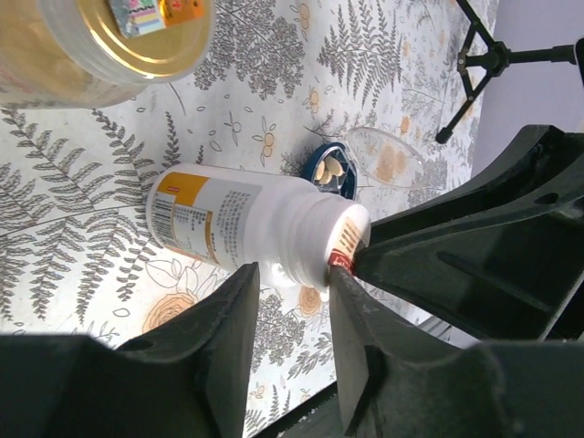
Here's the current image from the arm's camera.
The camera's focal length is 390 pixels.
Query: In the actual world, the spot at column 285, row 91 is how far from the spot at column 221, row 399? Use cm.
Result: Around 23.2 centimetres.
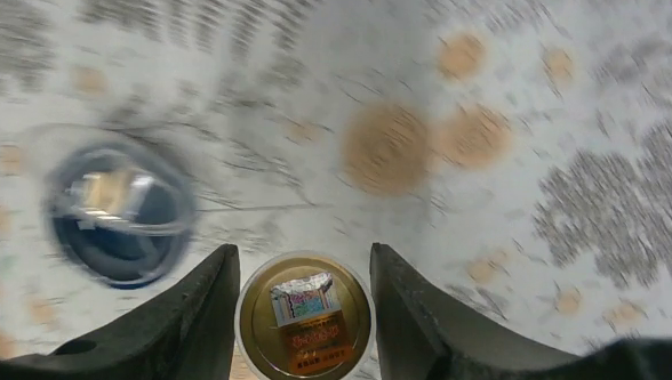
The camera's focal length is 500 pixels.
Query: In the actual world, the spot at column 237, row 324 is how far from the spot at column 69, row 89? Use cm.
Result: Around 17.8 centimetres.
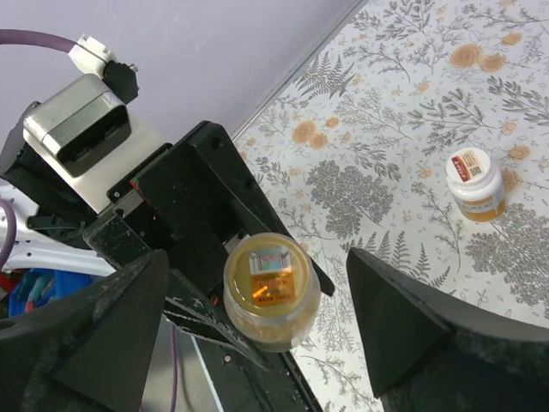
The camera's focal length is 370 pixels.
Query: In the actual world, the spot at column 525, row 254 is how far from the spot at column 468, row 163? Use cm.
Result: Around 13.0 centimetres.
